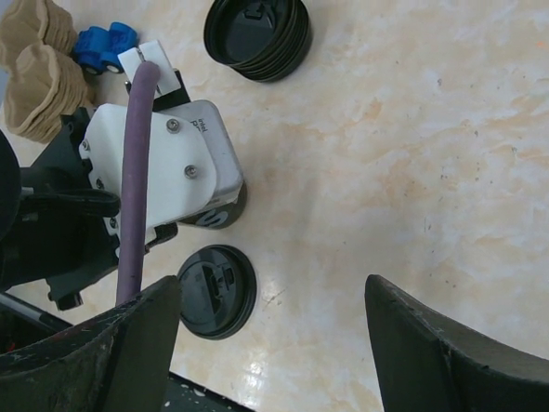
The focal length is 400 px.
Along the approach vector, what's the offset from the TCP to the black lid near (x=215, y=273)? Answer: 129 mm
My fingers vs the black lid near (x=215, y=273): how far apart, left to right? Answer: left: 59 mm
